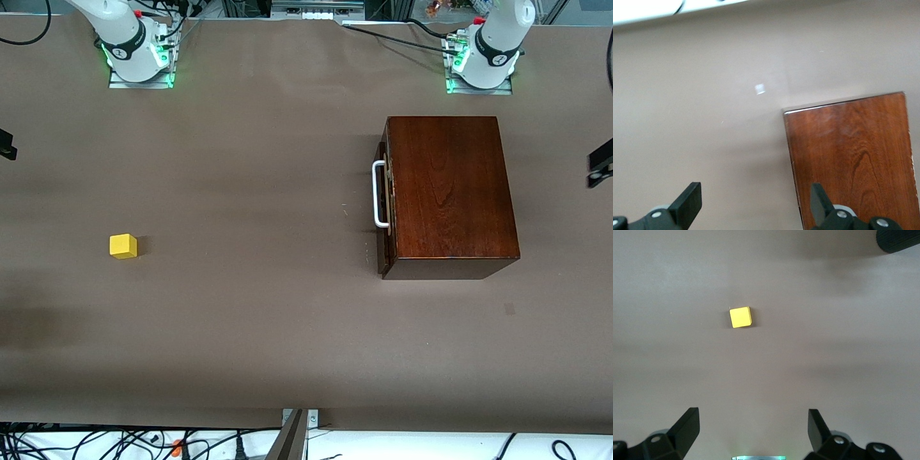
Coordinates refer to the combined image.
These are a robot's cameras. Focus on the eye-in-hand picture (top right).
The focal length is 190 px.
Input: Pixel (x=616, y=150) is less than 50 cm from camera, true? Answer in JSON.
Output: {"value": false}
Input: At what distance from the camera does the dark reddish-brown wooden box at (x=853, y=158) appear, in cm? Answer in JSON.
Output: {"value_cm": 40}
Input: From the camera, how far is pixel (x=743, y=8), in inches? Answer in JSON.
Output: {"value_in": 23}
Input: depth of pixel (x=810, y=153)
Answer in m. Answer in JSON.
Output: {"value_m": 0.40}
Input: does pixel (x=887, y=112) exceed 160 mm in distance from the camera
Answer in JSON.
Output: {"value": true}
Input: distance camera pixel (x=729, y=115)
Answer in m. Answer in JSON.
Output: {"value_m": 0.61}
